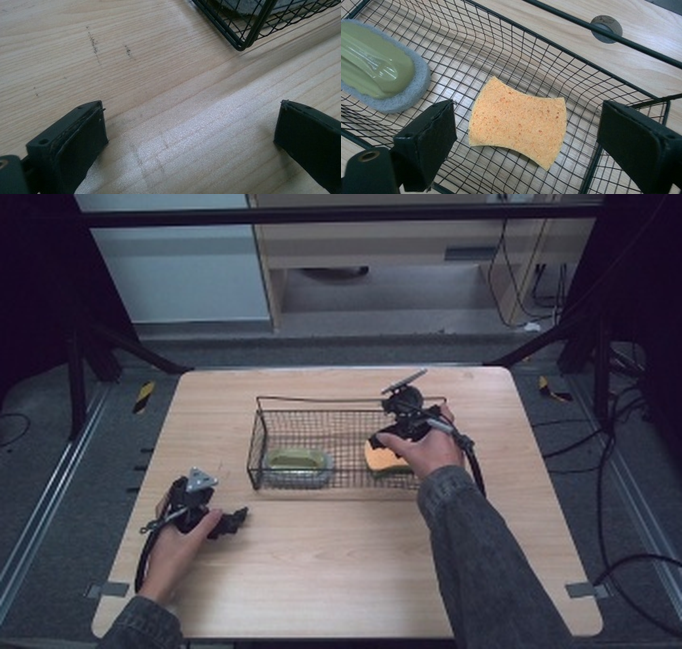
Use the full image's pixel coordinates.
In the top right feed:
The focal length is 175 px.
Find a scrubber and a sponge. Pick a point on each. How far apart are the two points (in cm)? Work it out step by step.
Scrubber: pixel (376, 68), depth ≈ 16.9 cm
Sponge: pixel (520, 121), depth ≈ 18.2 cm
Gap in the image plane ≈ 15.1 cm
Depth gap = 18.2 - 16.9 = 1.3 cm
Distance = √(gap in the image plane² + depth gap²) = √(15.1² + 1.3²) = 15.2 cm
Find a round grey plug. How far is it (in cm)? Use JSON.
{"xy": [605, 24], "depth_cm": 26.5}
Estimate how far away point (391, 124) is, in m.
0.199
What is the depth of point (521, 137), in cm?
17.8
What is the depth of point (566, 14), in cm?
11.3
